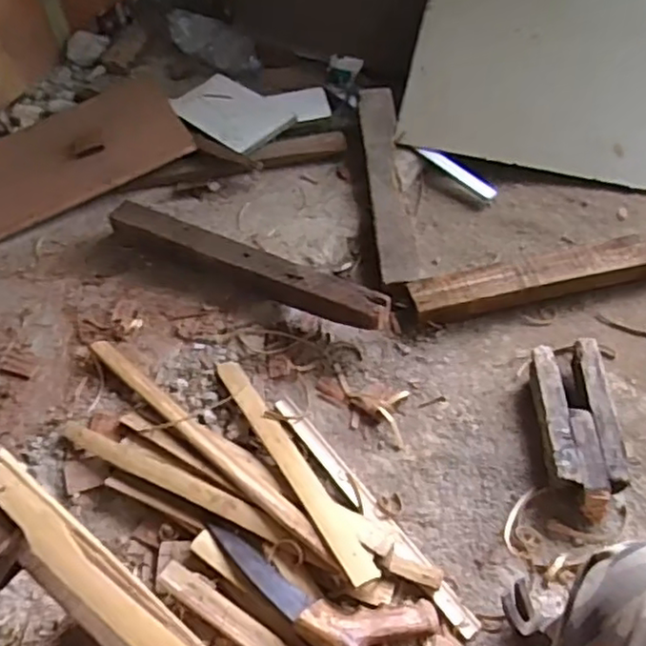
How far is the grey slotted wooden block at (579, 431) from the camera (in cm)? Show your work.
Edge pixels: (566, 349), (600, 522)
True size ≈ 23.5 cm
Size in the image = sqrt((600 - 566)^2 + (522 - 349)^2) = 176 px
Focal length ≈ 650 px
Depth = focal length * true size / size in the image = 650 * 23.5 / 176 = 86.8 cm
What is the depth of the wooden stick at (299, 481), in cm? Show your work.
Edge pixels: (224, 362), (370, 582)
True size ≈ 34.5 cm
Size in the image = sqrt((370 - 224)^2 + (582 - 362)^2) = 264 px
Depth = focal length * true size / size in the image = 650 * 34.5 / 264 = 84.9 cm
